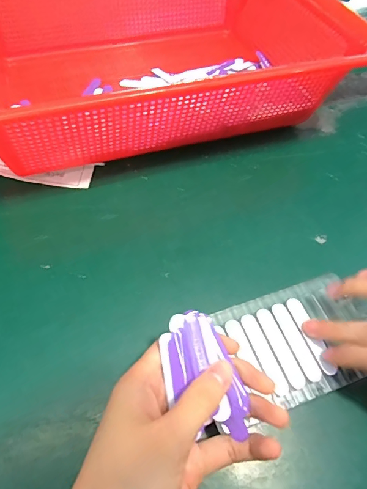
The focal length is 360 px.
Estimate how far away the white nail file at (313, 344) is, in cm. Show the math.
Opposite edges: (289, 298), (333, 375)
True span ≈ 6.0 cm
Span in the image = √((333 − 289)² + (375 − 298)²) = 89 px
Depth = focal length × true span ÷ span in the image = 360 × 6.0 ÷ 89 = 24.3 cm
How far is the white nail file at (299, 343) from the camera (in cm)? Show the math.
Opposite edges: (277, 305), (317, 381)
True span ≈ 5.8 cm
Span in the image = √((317 − 277)² + (381 − 305)²) = 86 px
Depth = focal length × true span ÷ span in the image = 360 × 5.8 ÷ 86 = 24.3 cm
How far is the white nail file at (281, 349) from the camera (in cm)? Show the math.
Opposite edges: (261, 309), (300, 388)
True span ≈ 5.8 cm
Span in the image = √((300 − 261)² + (388 − 309)²) = 88 px
Depth = focal length × true span ÷ span in the image = 360 × 5.8 ÷ 88 = 23.7 cm
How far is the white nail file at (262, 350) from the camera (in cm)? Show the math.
Opposite edges: (245, 315), (284, 395)
True span ≈ 5.8 cm
Span in the image = √((284 − 245)² + (395 − 315)²) = 89 px
Depth = focal length × true span ÷ span in the image = 360 × 5.8 ÷ 89 = 23.5 cm
